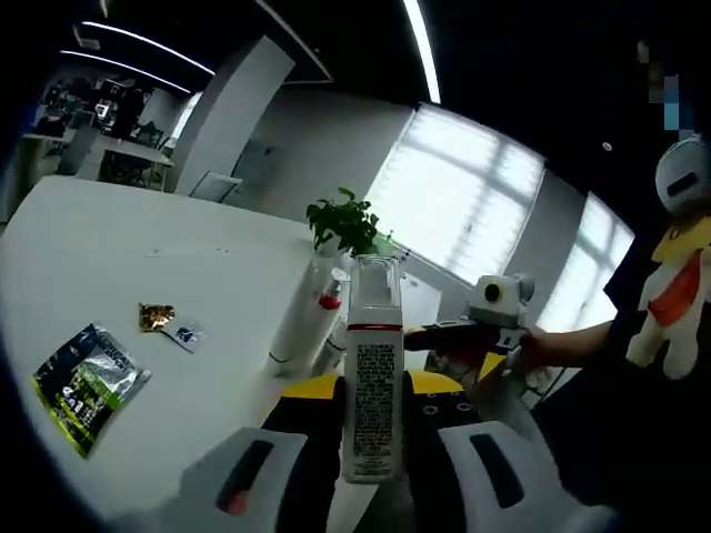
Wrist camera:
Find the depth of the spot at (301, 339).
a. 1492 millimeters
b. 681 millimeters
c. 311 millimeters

c

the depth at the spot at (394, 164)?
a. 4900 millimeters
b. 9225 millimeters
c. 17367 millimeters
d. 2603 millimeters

d

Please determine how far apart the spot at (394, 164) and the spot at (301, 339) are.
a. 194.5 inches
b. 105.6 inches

b

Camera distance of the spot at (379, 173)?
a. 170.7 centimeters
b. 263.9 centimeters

b

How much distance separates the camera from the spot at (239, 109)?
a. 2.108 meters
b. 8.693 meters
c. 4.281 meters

a

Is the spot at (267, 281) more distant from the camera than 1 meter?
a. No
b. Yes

a

